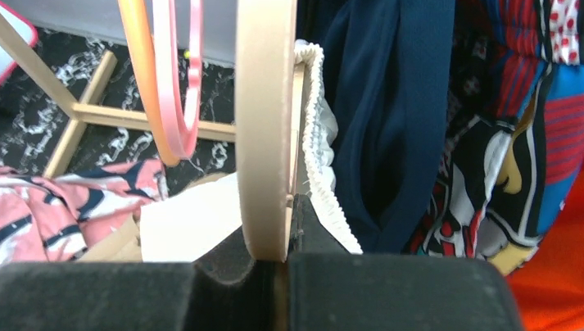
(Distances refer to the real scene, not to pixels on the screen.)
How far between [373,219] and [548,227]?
95 mm

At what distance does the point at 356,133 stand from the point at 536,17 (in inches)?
3.75

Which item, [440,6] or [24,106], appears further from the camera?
[24,106]

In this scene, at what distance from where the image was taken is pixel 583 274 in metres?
0.229

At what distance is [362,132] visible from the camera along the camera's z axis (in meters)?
0.192

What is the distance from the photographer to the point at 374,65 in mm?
173

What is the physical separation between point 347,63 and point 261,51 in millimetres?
160

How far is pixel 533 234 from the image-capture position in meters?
0.162

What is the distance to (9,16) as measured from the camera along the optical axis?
0.593 metres

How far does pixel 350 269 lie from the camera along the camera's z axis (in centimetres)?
3.3

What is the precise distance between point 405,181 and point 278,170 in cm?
14.1

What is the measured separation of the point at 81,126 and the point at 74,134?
0.061 ft

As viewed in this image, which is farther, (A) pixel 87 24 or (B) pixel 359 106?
(A) pixel 87 24

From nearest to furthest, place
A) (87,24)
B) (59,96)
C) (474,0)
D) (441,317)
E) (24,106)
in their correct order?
(441,317), (474,0), (59,96), (24,106), (87,24)

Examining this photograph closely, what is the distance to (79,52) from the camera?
2.206 ft

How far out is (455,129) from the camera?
0.673ft

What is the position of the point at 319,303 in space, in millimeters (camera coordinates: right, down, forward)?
(2, 12, 31)

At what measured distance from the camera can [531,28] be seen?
0.147m

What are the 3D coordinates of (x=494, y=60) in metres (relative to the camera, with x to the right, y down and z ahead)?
(0.105, -0.055, 0.178)

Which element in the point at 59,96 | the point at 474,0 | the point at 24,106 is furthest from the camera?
the point at 24,106

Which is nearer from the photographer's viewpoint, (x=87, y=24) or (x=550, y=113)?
(x=550, y=113)

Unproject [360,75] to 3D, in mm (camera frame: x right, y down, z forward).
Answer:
(37, -49, 191)

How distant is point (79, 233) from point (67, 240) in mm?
17
